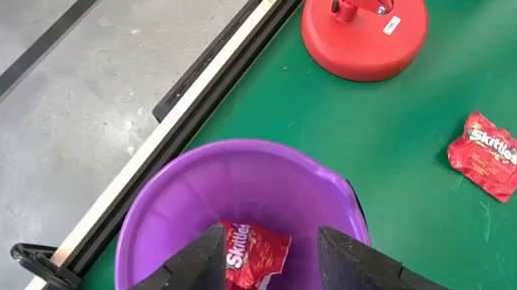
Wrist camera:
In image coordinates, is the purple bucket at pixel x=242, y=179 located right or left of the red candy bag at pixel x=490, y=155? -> left
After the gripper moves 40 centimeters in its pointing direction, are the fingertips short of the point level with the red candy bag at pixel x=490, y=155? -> no
